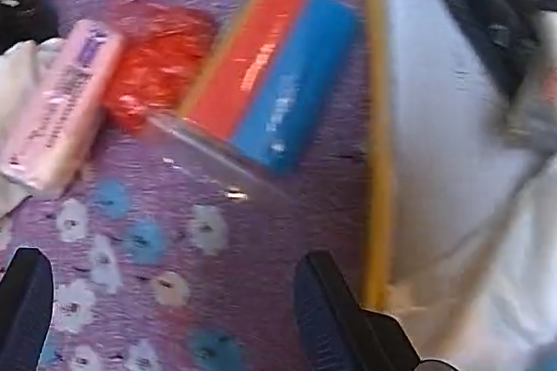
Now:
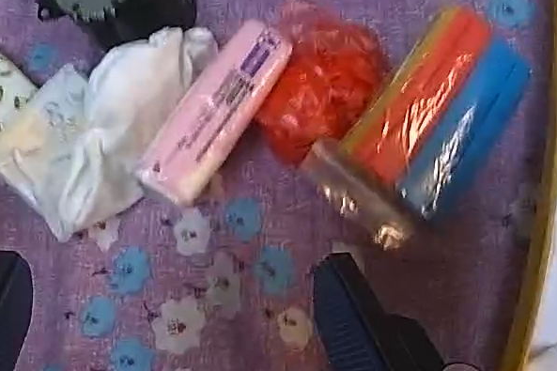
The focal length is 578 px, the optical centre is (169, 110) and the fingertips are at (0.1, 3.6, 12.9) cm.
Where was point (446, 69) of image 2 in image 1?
[267, 30]
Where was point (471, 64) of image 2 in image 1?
[290, 21]
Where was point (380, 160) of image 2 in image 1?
[215, 121]
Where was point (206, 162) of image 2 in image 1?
[57, 149]
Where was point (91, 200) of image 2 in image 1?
out of view
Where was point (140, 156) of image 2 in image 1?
[2, 154]
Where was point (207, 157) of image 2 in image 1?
[58, 144]
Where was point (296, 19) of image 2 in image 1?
[125, 11]
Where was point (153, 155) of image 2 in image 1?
[10, 150]
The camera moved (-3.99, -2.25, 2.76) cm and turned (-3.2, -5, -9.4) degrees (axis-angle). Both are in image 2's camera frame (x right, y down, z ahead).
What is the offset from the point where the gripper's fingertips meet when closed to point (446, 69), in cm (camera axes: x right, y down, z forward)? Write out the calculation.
Same point in image 1: (267, 30)
Lens distortion: too large to triangulate
Estimated depth: about 20.6 cm
Right of the camera: about 10.8 cm
Down from the camera: about -1.6 cm
Offset = (right, down, depth) - fingertips = (10.8, -1.6, 20.6) - (0.1, 3.6, 12.9) = (10.7, -5.2, 7.7) cm
Between the fingers? no
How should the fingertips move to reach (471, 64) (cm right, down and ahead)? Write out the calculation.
Same point in image 1: (290, 21)
Lens distortion: too large to triangulate
Estimated depth: about 20.6 cm
Right of the camera: about 12.0 cm
Down from the camera: about -1.8 cm
Offset = (right, down, depth) - fingertips = (12.0, -1.8, 20.6) - (0.1, 3.6, 12.9) = (11.9, -5.4, 7.7) cm
Between the fingers? no
